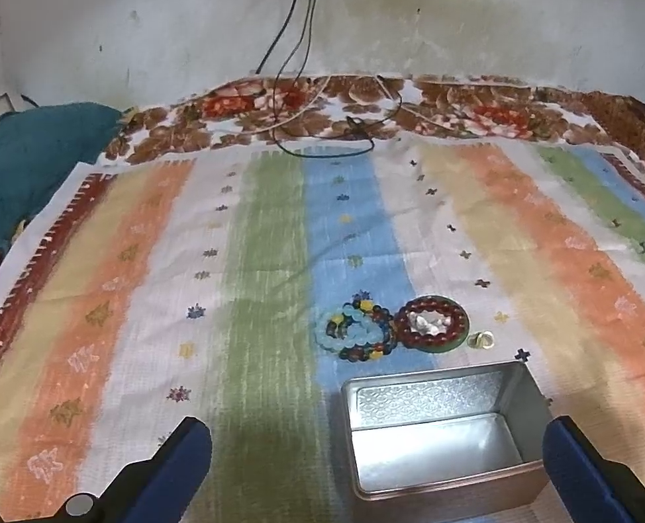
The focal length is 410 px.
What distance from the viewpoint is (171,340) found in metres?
0.406

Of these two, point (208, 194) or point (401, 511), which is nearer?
point (401, 511)

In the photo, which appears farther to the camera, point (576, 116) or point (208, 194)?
point (576, 116)

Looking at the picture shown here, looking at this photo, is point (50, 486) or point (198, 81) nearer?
point (50, 486)

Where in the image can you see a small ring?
[481,340]

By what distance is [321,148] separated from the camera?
2.637 ft

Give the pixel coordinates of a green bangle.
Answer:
(432,324)

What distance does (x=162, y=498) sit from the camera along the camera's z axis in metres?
0.080

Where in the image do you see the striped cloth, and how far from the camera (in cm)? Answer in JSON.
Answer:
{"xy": [602, 283], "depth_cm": 44.3}

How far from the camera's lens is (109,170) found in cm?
81.6

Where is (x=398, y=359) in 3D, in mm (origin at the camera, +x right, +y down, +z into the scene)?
(71, 92, 373)

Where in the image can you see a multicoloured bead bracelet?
(354, 326)

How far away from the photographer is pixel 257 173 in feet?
2.363

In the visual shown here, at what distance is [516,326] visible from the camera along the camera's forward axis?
39.2 cm

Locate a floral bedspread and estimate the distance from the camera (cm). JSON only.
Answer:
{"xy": [470, 104], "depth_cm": 94.0}

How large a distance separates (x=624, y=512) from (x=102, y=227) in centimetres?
72.4

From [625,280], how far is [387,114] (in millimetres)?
654

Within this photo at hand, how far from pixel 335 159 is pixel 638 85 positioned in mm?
1139

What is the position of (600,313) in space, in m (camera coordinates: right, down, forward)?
(0.329, 0.054, 0.401)

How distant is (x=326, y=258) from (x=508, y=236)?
25.6 centimetres

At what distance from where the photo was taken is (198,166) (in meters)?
0.770

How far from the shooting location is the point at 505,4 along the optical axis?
89.7cm
